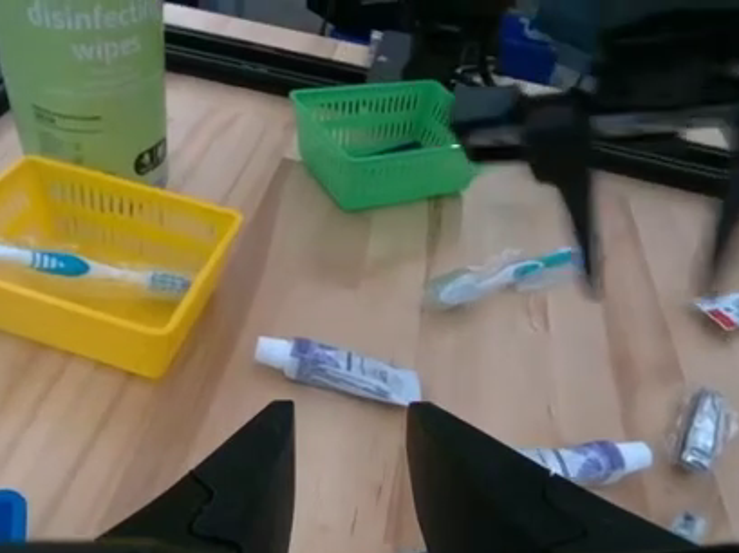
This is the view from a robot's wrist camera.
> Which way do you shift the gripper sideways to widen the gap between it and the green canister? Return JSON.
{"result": "right"}
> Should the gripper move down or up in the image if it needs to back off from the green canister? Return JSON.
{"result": "down"}
